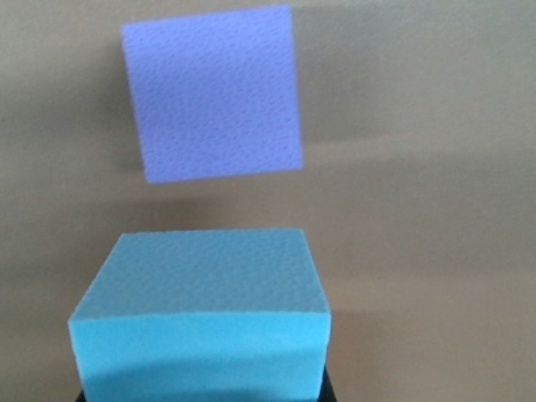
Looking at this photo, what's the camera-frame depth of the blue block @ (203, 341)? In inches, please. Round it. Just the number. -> 5
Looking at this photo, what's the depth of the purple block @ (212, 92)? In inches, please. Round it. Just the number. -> 7
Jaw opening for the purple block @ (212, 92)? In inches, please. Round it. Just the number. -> 2
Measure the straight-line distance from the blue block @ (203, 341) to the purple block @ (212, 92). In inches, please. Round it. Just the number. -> 4
